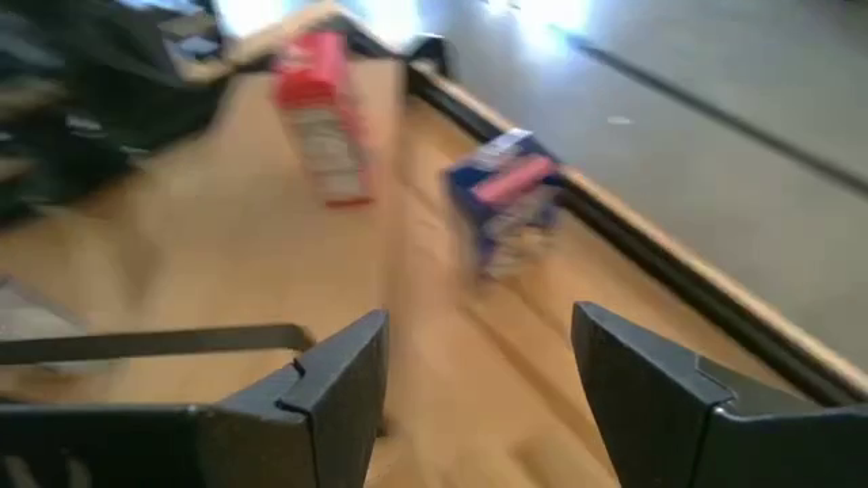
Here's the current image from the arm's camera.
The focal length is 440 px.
The gap from the gripper tips to the box located at (502,183) is around 18.6 cm.
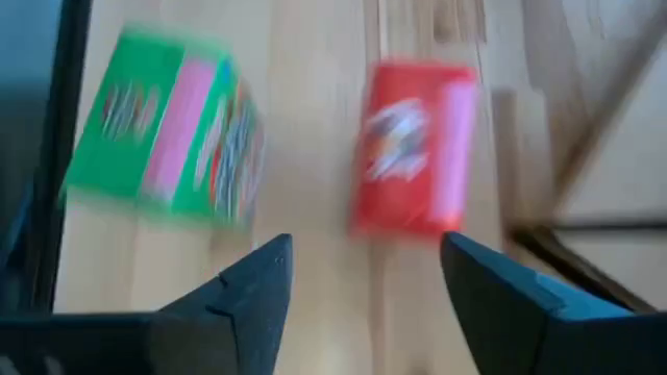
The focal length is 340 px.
The gap from the gripper tips to the green cereal box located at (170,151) is around 8.2 cm.
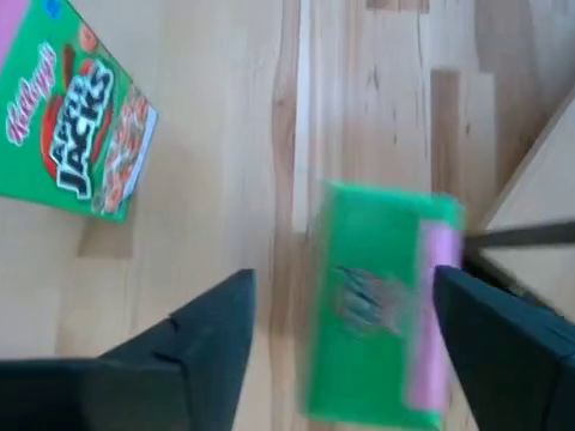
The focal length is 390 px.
The gap from the gripper tips to the green cereal box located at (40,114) is around 12.4 cm.
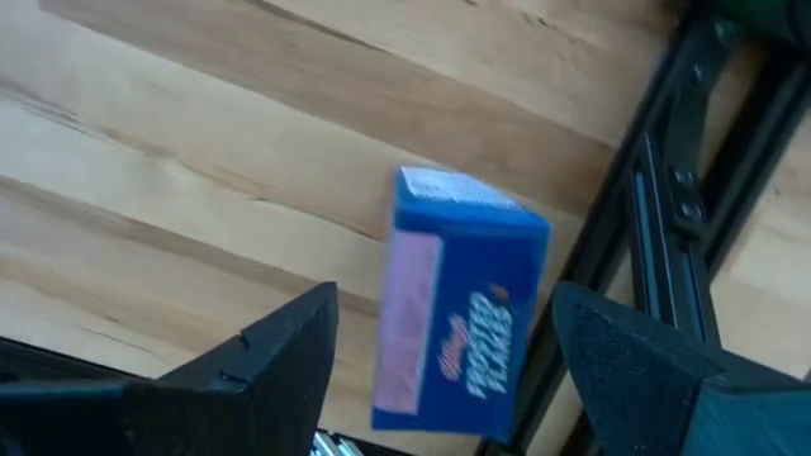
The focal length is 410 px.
The gap from the gripper tips to the blue box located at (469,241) is around 1.9 cm.
